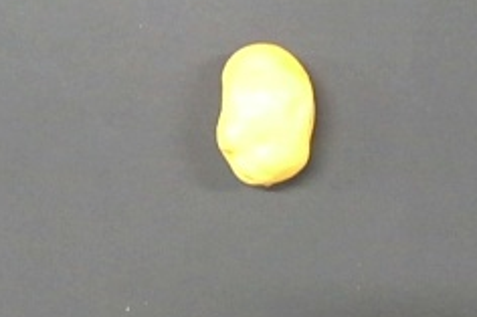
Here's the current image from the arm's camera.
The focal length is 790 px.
[INFO] gripper opening for the potato at <265, 116>: 6.2 cm.
[INFO] the potato at <265, 116> depth estimate: 51.3 cm.
[INFO] length (the potato at <265, 116>): 9.3 cm.
